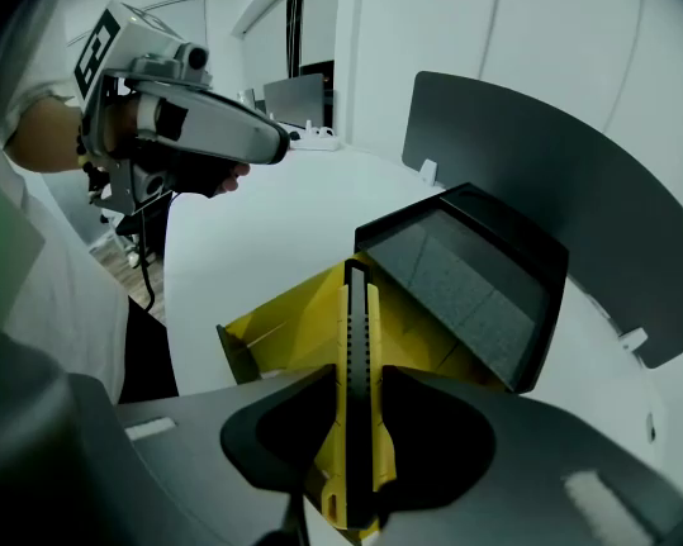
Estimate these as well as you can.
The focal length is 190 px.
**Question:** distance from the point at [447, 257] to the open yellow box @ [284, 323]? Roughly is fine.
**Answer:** 7 in.

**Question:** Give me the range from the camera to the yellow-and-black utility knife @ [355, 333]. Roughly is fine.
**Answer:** 5 in.

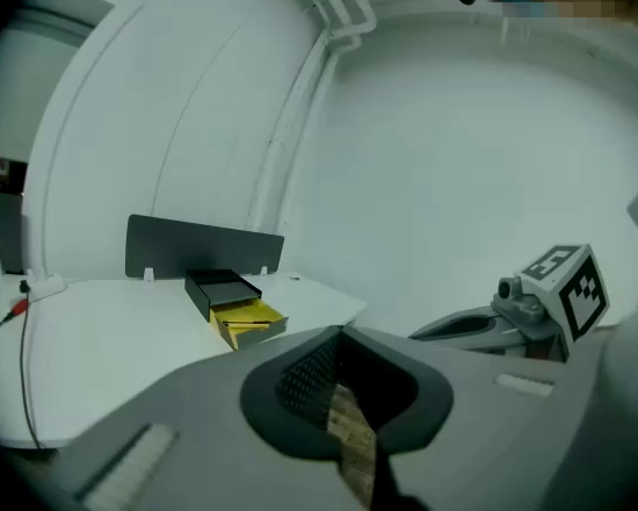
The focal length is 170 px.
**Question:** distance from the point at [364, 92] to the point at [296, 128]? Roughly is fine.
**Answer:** 27 in.

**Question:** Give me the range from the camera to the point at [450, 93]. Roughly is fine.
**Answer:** 28 in.

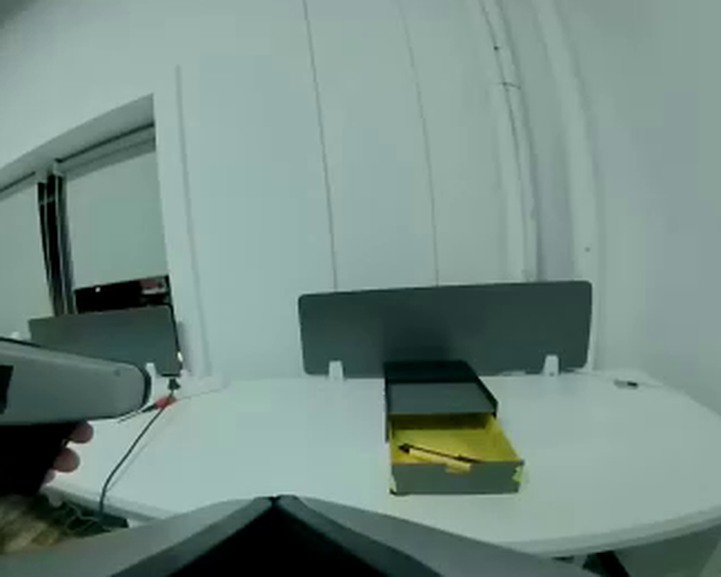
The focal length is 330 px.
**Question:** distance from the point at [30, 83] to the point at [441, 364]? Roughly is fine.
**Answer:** 81 in.

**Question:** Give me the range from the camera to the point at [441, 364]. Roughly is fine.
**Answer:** 31 in.

